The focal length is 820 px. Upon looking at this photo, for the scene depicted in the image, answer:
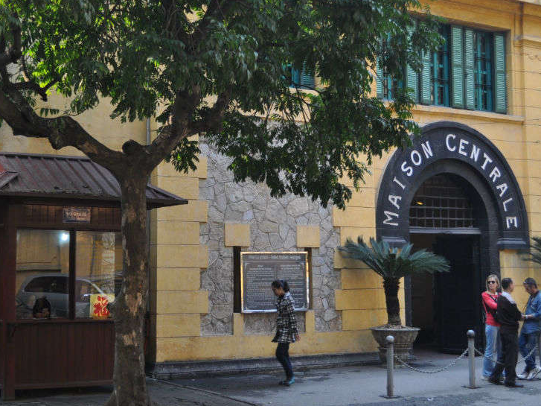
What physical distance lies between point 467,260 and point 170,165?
7388 mm

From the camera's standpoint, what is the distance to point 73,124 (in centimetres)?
972

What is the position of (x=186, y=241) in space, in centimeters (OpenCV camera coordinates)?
(-147, 68, 1450)

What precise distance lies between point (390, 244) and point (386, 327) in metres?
1.82

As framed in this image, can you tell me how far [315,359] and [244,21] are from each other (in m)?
7.17

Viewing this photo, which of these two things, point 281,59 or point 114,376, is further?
point 281,59

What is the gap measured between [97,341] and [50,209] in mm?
2057

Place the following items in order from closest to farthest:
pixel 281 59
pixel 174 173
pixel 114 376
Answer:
pixel 114 376 → pixel 281 59 → pixel 174 173

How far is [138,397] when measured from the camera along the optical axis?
9533mm

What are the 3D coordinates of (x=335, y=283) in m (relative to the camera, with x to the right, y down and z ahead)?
(1.27, 1.55, 15.97)

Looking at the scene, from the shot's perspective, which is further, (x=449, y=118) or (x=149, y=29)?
(x=449, y=118)

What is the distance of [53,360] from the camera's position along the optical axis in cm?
1182

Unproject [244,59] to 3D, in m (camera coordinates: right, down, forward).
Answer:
(-0.31, -1.71, 9.79)

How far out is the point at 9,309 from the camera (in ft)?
37.8

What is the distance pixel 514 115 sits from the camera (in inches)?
723

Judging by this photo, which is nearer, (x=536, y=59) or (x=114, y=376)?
(x=114, y=376)

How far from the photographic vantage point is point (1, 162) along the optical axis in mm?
12109

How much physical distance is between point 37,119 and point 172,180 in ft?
16.6

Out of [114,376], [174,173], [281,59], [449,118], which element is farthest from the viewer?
[449,118]

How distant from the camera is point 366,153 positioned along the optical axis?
12.7 meters

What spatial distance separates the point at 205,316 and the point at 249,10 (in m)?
6.02

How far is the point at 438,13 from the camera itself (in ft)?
57.5

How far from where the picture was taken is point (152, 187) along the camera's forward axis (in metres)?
12.8
